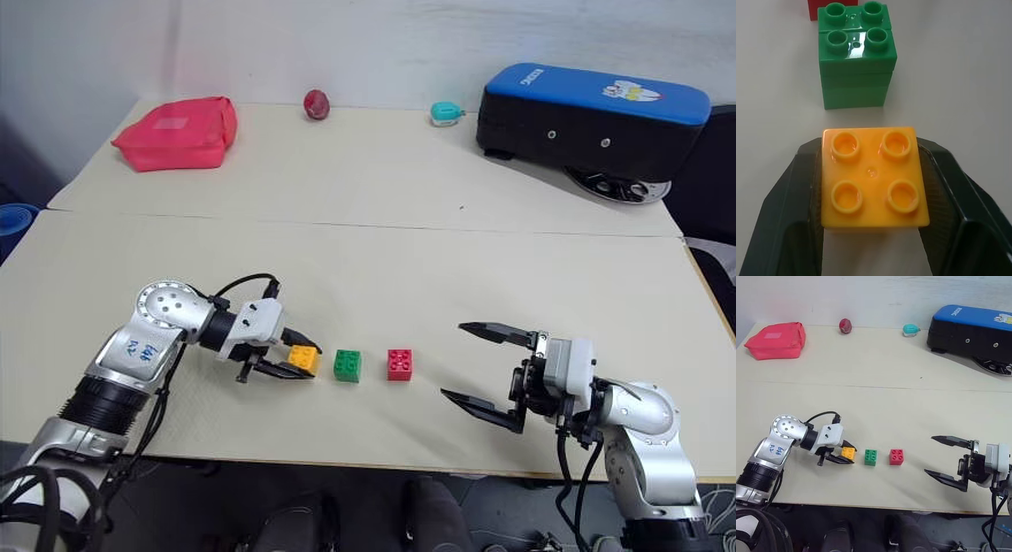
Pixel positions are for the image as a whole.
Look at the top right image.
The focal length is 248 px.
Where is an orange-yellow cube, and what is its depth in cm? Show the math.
Position in the image: (874, 177)
Endpoints: (872, 127), (875, 227)
Span in pixels = √((875 - 872)² + (227 - 127)²) = 100 px
Physical span ≈ 3.3 cm
Distance = focal length × physical span / span in pixels = 248 × 3.3 / 100 = 8.2 cm
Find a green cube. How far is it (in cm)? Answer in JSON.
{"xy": [857, 56], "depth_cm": 9.6}
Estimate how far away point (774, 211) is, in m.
0.061
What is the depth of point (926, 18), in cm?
14.7
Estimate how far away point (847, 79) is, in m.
0.105
